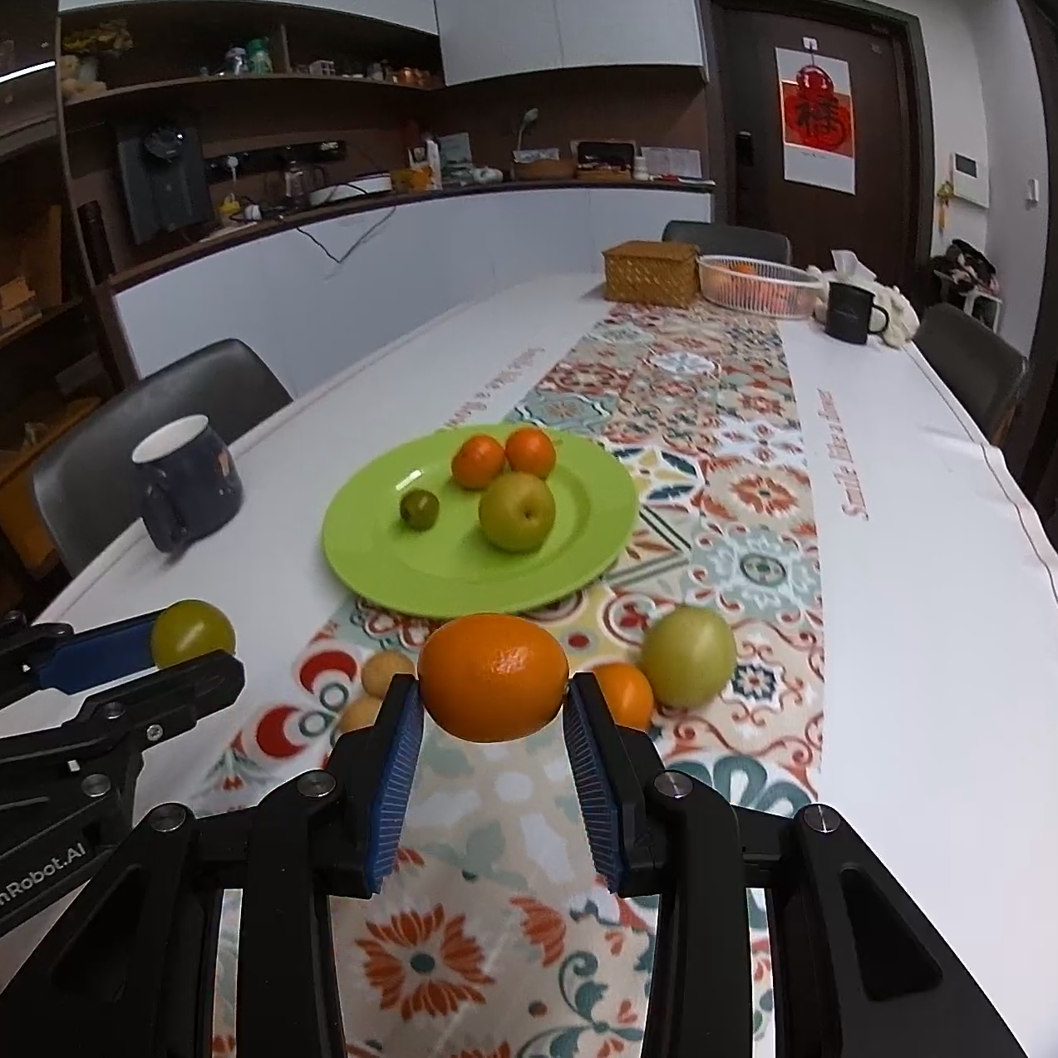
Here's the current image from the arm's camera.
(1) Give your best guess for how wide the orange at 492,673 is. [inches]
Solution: Maybe 1.3 inches.
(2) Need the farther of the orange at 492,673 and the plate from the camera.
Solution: Looks like the plate.
